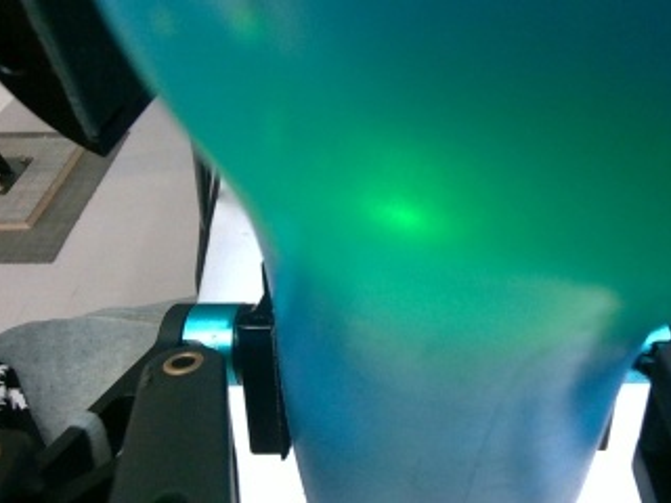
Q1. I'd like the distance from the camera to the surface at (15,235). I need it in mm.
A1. 1365

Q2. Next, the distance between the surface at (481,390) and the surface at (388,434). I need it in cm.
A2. 1.6

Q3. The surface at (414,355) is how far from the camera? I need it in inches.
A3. 2.3

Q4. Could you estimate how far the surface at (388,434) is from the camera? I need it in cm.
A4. 6.6

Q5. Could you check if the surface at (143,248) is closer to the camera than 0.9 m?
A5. no

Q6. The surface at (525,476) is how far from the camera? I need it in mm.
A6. 69

